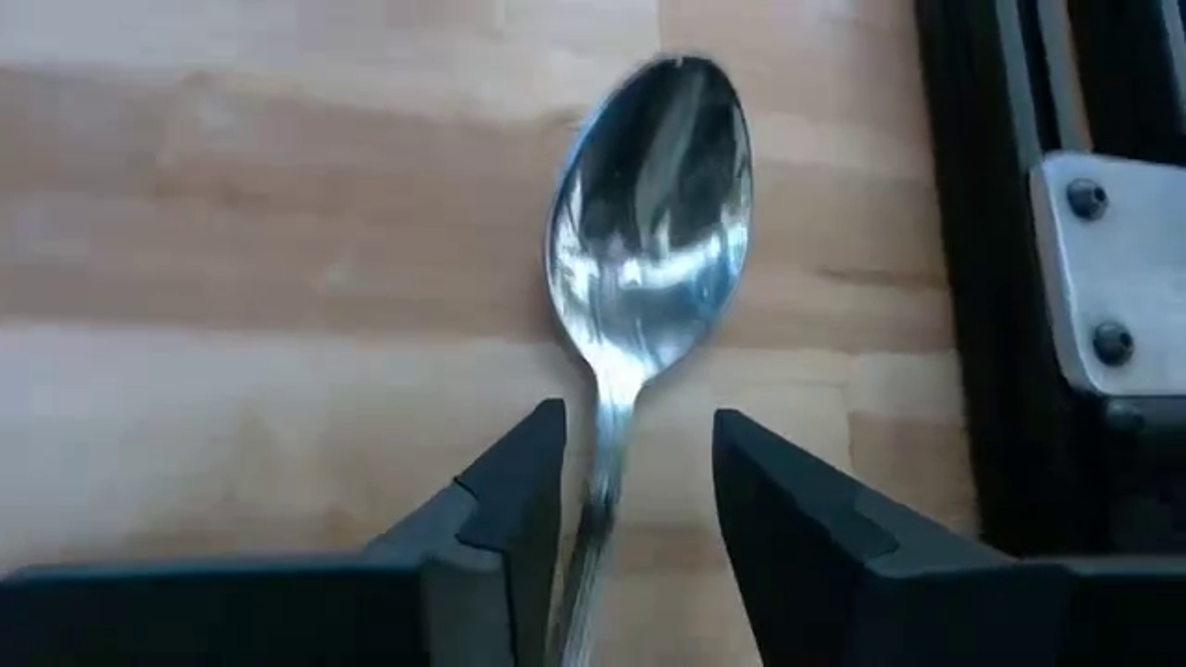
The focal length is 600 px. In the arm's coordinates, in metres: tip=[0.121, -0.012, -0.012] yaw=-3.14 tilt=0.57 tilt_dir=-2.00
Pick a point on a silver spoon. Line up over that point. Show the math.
Silver spoon: at (649, 193)
Where the gripper would land: (631, 437)
Gap right in the picture ≈ -0.001 m
Gap up in the picture ≈ 0.046 m
Picture right, in the arm's axes = (cos(yaw), sin(yaw)) = (cos(-3.14), sin(-3.14)) = (-1.000, -0.002)
Picture up, in the arm's axes = (-sin(yaw), cos(yaw)) = (0.002, -1.000)
Move = gap right × picture right + gap up × picture up = -0.001 × (-1.000, -0.002) + 0.046 × (0.002, -1.000) = (0.001, -0.046) m
New position = tip + move = (0.121, -0.012) + (0.001, -0.046) = (0.122, -0.058) m
Distance to move = √(0.001² + (-0.046)²) = 0.046 m
Lined up before moving (within 0.02 m)? 0.046 ≥ 0.02, so no
